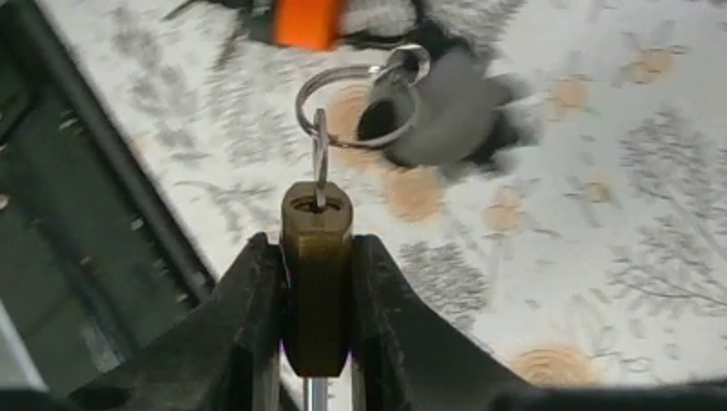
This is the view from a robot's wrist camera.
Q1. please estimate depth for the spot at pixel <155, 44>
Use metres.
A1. 0.426 metres

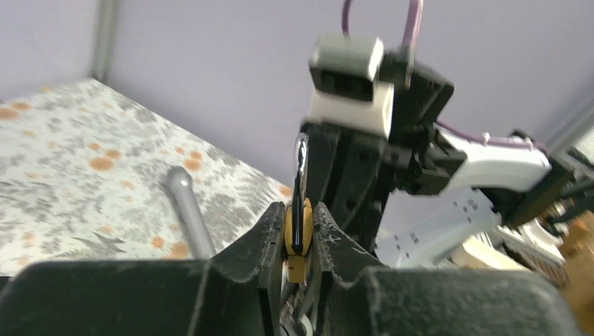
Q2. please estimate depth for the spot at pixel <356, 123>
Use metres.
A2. 0.225 metres

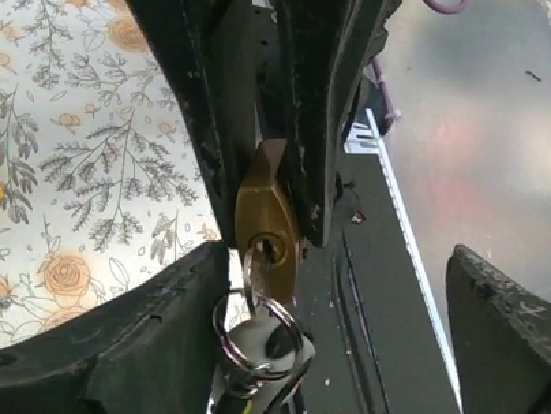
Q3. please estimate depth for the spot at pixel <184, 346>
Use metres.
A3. 0.107 metres

